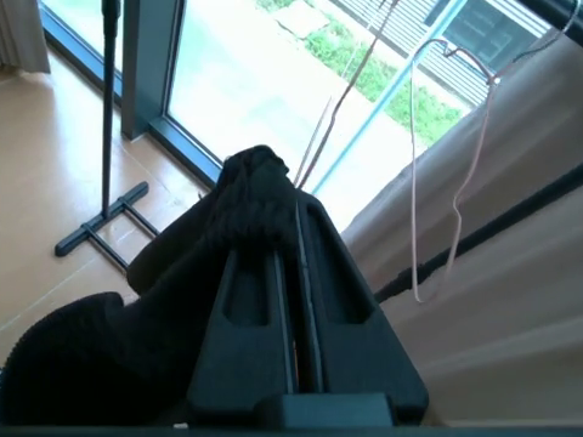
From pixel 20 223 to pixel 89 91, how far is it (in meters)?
0.646

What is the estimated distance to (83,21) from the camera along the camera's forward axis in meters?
1.520

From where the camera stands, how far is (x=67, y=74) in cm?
153.3

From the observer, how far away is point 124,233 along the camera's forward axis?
1.304m

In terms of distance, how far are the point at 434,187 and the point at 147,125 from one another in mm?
1184

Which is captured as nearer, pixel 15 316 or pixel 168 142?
pixel 15 316

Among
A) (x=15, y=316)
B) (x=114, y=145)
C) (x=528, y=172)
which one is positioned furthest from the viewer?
(x=114, y=145)

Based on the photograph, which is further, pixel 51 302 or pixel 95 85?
pixel 95 85

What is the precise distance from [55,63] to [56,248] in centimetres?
86.4

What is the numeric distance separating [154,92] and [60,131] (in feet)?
1.273

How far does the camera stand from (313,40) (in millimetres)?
1047

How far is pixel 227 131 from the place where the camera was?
1.464 m

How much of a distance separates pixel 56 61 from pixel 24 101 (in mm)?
257

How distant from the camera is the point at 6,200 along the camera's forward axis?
3.927 feet

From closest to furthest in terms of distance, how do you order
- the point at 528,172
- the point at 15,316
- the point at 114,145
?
the point at 528,172 → the point at 15,316 → the point at 114,145

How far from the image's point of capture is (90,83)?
1.554 meters

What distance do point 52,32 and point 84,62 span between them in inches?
7.96

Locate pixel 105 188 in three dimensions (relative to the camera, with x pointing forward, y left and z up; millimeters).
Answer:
(1151, 572, 91)

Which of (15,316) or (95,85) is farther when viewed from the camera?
(95,85)

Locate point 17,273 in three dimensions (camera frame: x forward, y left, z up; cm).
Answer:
(111.1, 83.6, -16.9)

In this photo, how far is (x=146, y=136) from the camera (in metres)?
1.531

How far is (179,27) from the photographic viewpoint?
127.2 centimetres

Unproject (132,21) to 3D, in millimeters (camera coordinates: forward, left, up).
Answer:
(1133, 477, 596)
